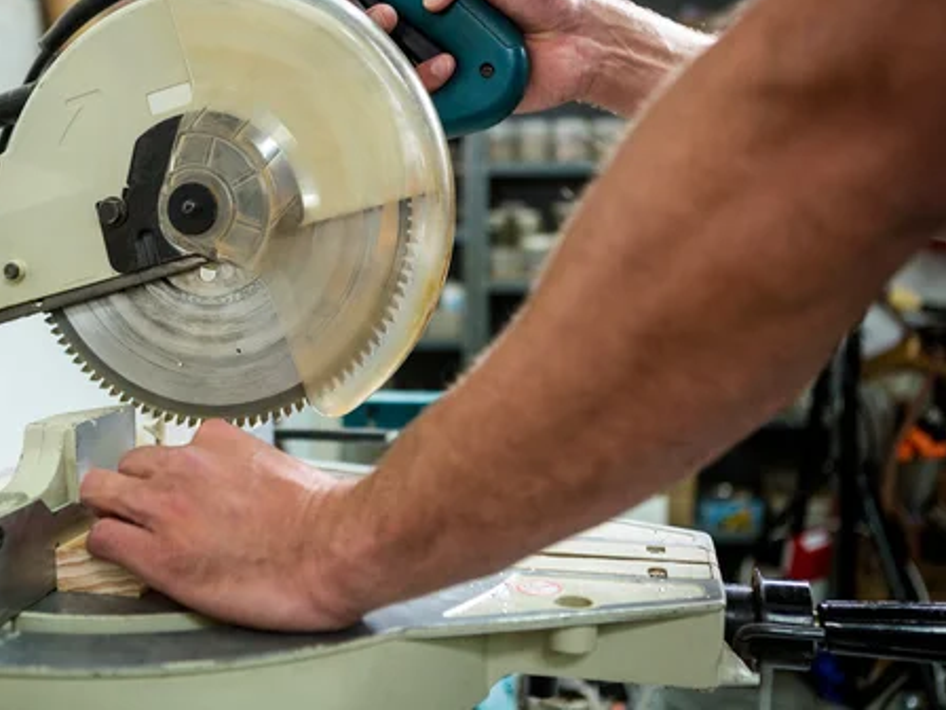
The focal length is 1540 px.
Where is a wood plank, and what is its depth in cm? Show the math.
Location: (93, 573)
Opposite edges: (58, 558), (142, 592)
Size in the image = √((142 − 58)² + (592 − 558)²) = 91 px
True size ≈ 5.5 cm
Distance = focal length × true size ÷ size in the image = 1540 × 5.5 ÷ 91 = 93.1 cm
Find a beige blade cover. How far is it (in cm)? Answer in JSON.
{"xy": [313, 199], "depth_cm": 91.8}
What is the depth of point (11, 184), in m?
0.947
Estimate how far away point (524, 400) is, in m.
0.762
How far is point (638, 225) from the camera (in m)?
0.728
